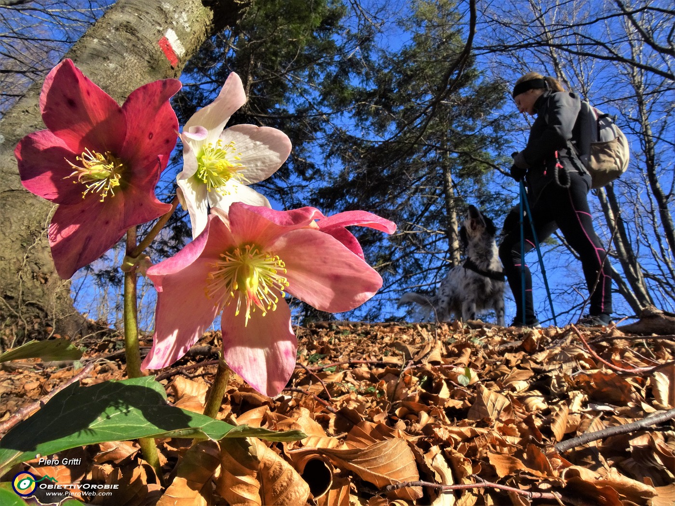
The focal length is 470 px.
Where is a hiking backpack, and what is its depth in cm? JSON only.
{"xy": [600, 146], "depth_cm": 306.1}
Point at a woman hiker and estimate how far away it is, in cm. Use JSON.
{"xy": [554, 197], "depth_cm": 279.1}
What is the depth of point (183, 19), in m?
2.043
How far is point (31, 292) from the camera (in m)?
2.097
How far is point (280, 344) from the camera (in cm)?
91.5
